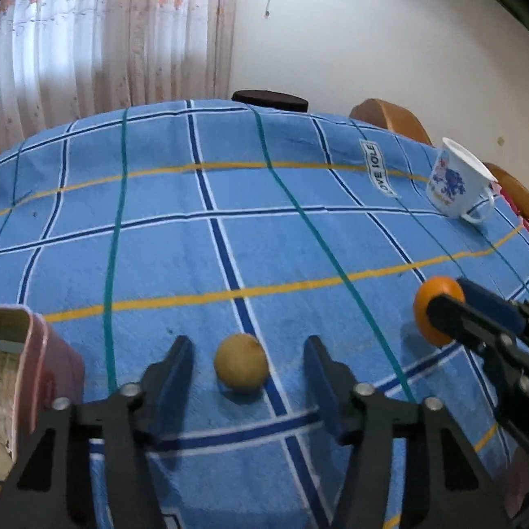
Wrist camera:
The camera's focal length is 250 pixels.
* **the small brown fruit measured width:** 2.4 centimetres.
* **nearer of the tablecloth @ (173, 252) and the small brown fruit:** The small brown fruit.
